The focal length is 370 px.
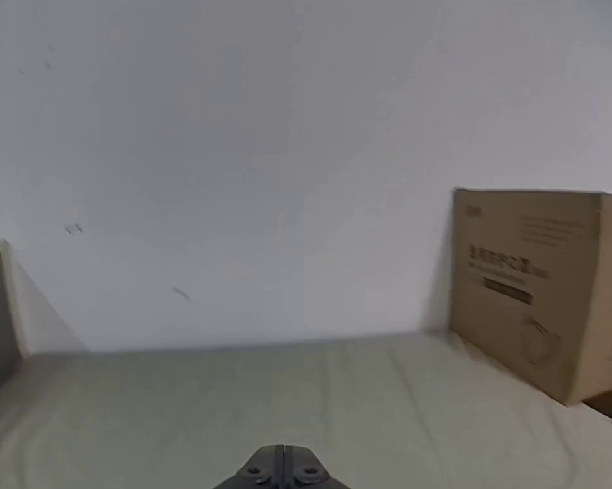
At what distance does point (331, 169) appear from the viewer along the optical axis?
112.4cm

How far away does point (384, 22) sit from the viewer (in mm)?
1099

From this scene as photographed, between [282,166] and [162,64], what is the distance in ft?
1.627

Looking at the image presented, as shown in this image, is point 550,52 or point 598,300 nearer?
point 598,300

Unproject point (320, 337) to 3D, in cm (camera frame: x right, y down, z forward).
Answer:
(4.8, 30.7, 117.0)

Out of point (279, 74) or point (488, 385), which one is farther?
point (279, 74)

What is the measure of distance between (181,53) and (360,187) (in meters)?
0.701

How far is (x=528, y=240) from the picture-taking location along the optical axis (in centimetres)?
86.9

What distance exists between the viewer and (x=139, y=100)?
3.219ft

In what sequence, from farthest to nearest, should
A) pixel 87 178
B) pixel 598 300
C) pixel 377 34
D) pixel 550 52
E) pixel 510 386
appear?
pixel 550 52 → pixel 377 34 → pixel 87 178 → pixel 510 386 → pixel 598 300

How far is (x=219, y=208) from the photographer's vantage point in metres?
1.069

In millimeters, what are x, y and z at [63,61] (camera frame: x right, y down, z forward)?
(-753, -614, 907)

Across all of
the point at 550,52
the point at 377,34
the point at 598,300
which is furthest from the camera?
the point at 550,52

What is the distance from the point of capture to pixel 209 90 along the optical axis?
1.023 meters

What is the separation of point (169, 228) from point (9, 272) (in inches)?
22.62

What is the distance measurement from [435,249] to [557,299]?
0.511 m

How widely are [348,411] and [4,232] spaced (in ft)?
3.828

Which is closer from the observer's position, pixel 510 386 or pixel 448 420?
pixel 448 420

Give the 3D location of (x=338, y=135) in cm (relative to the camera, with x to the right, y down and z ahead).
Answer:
(10.4, -34.3, 111.6)

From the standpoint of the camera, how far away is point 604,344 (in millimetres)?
670

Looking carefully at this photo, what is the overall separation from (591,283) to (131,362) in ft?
3.982

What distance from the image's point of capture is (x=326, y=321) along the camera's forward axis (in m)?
1.170

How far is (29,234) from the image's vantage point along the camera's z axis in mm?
944
